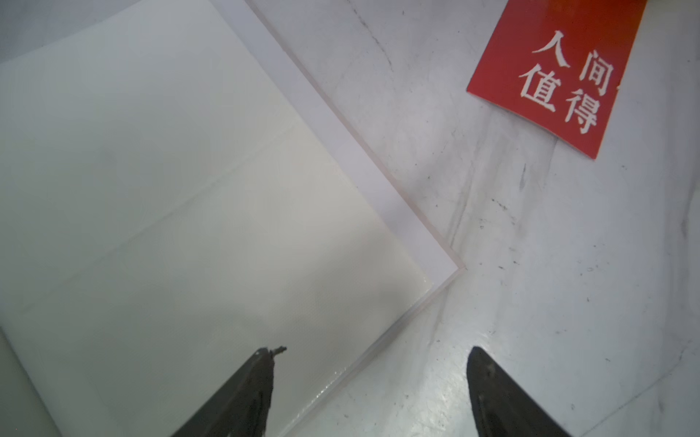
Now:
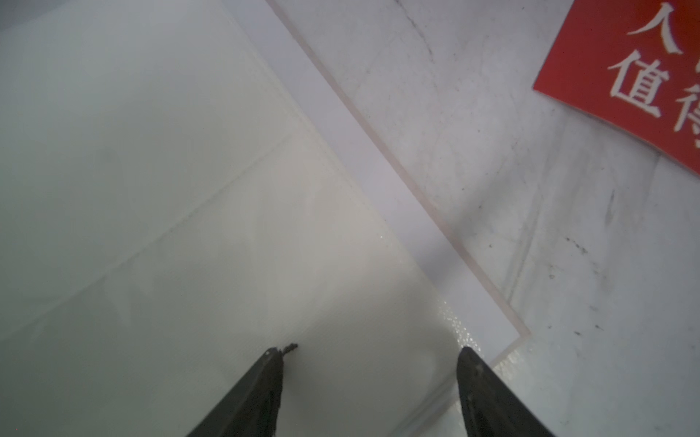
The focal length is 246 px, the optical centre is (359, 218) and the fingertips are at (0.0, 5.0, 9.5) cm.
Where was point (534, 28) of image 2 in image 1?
[467, 46]
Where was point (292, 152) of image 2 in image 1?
[286, 139]
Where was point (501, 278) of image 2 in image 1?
[445, 229]
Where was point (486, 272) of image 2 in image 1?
[433, 224]
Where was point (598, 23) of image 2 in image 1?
[511, 44]
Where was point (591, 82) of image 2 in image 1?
[507, 86]
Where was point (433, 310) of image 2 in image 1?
[395, 254]
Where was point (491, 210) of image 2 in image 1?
[437, 179]
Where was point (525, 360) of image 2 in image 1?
[462, 288]
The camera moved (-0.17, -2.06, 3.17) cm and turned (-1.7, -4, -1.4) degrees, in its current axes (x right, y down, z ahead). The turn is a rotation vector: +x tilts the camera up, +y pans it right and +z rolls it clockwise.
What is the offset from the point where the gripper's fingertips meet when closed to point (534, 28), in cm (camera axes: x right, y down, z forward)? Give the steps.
Match in image 1: (467, 46)
Lens distortion: small
Without the rotation = (467, 46) rotated by (1.7, 4, 1.4) degrees = (495, 32)
Parallax in x = 495 − 534 = -39 px
Pixels from centre = 495 − 359 = 136 px
Depth = (focal length × move right − pixels from centre × move ahead) / parallax = (246 × (-0.17) − 136 × 3.17) / (-39) = (-41.82 − 431.12) / (-39) = -472.94 / (-39) = 12.1 cm
Right of the camera ≈ 8.6 cm
Down from the camera ≈ -8.8 cm
From the fingertips = (right, down, depth) − fingertips = (8.6, -8.8, 12.1) − (0.0, 5.0, 9.5) = (8.6, -13.8, 2.6) cm
Between the fingers? no
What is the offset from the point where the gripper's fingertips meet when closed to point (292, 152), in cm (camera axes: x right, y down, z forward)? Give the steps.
Match in image 1: (286, 139)
Lens distortion: small
Without the rotation = (286, 139) rotated by (1.7, 4, 1.4) degrees = (306, 131)
Parallax in y = 131 − 152 = -21 px
Pixels from centre = 131 − 218 = -87 px
Depth = (focal length × move down − pixels from centre × move ahead) / parallax = (246 × (-2.06) − (-87) × 3.17) / (-21) = (-506.76 − (-275.79)) / (-21) = -230.97 / (-21) = 11.0 cm
Right of the camera ≈ -3.0 cm
Down from the camera ≈ -2.8 cm
From the fingertips = (right, down, depth) − fingertips = (-3.0, -2.8, 11.0) − (0.0, 5.0, 9.5) = (-3.0, -7.8, 1.5) cm
Between the fingers? no
